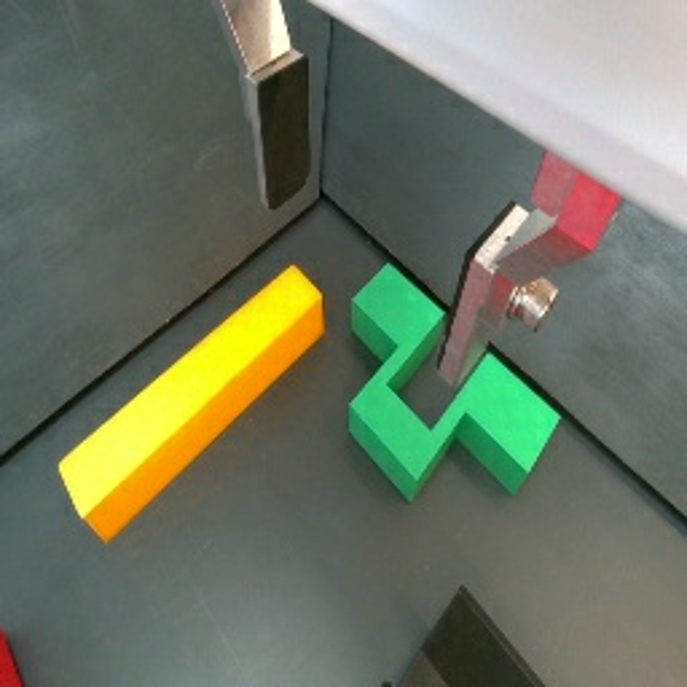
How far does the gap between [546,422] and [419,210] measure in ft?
0.573

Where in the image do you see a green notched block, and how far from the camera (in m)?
(393,433), 0.286 m

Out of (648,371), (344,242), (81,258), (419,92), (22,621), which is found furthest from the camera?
(344,242)

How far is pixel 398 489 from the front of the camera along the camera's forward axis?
0.300 m

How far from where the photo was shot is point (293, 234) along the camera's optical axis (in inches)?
16.55

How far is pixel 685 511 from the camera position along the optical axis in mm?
283

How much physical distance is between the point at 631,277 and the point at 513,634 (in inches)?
7.88

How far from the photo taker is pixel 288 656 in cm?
25.2

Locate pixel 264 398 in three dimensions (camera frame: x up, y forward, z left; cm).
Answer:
(-3.1, 33.4, 5.6)

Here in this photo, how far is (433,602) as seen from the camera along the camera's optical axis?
266 mm

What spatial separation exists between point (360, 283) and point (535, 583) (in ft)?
0.742

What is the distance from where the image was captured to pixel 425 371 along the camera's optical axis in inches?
13.59

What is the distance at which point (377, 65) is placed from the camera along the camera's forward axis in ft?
1.273

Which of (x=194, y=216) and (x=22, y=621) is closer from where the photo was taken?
(x=22, y=621)

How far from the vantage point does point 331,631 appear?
258 mm

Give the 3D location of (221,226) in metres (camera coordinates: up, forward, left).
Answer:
(0.081, 0.380, 0.103)

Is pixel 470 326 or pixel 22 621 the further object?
pixel 22 621

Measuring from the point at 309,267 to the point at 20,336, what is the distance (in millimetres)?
234
